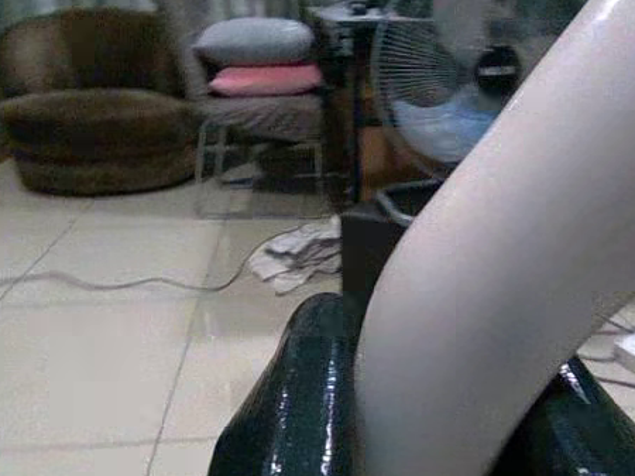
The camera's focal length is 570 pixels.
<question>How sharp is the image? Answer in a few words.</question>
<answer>Somewhat blurry and grainy</answer>
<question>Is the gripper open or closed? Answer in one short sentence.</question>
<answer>It isn't clear from this view whether the gripper is open or closed.</answer>
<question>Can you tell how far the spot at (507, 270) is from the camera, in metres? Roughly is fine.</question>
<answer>0.06 meters</answer>
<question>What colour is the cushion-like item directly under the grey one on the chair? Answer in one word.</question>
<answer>Pink</answer>
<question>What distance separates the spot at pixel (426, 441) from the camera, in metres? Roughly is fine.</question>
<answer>0.06 meters</answer>
